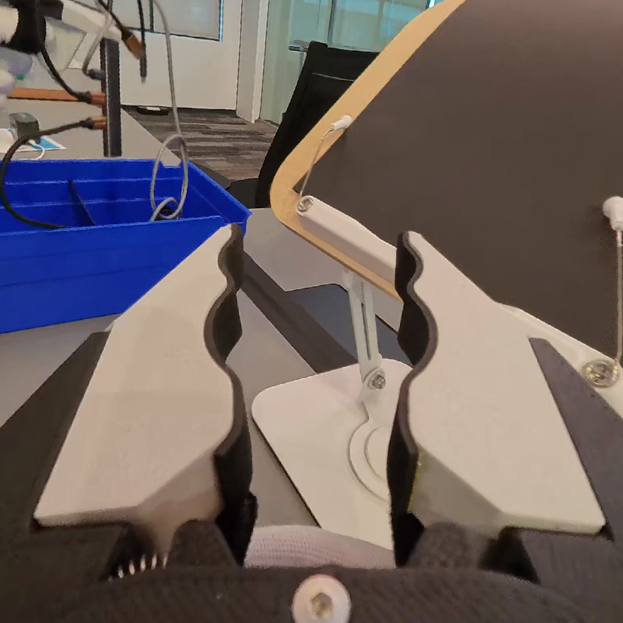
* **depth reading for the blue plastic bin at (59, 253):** 41.2 cm
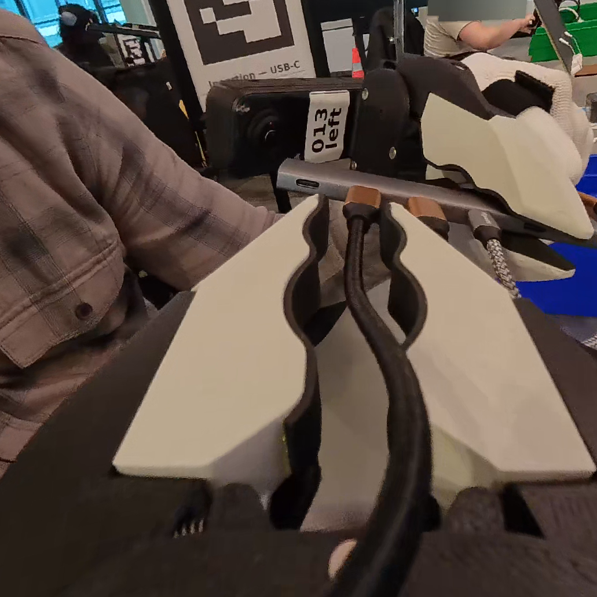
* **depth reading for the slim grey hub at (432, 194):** 16.7 cm
